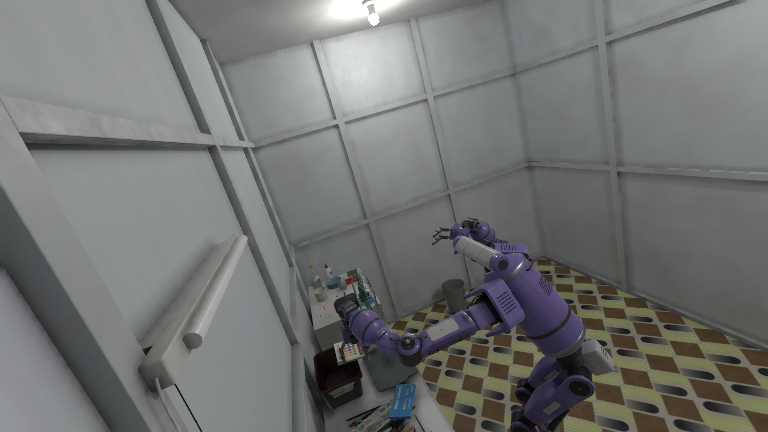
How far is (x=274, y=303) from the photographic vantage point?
145.5 cm

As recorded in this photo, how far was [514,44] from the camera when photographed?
325.0 cm

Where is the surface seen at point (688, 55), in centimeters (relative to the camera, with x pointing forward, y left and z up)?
(197.8, -182.5, 96.2)

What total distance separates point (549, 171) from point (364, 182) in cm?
190.1

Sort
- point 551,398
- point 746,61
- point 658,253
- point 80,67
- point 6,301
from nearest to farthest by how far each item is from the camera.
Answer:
point 6,301
point 80,67
point 551,398
point 746,61
point 658,253

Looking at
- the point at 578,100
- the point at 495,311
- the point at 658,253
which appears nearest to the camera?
the point at 495,311

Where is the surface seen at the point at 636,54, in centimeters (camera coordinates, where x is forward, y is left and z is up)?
(224.5, -171.8, 109.9)

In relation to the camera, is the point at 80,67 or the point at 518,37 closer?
the point at 80,67

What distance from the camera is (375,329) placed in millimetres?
1312

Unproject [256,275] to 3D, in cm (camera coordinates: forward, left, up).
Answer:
(133.2, 51.5, -24.0)

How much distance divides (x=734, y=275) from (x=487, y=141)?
2118mm

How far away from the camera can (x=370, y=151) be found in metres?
3.13

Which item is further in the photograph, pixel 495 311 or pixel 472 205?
pixel 472 205

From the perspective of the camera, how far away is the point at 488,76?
327.5 centimetres

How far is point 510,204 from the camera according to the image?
144.63 inches

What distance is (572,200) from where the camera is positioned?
3223 mm

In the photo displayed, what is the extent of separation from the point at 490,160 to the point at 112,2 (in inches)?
127.09

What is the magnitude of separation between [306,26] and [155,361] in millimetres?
2555

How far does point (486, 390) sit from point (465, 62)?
2.88 meters

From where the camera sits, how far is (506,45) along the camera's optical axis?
3.30 meters

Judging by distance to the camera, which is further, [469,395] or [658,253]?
[658,253]

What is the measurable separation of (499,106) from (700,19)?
1.65m

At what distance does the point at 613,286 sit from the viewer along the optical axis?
305.8cm
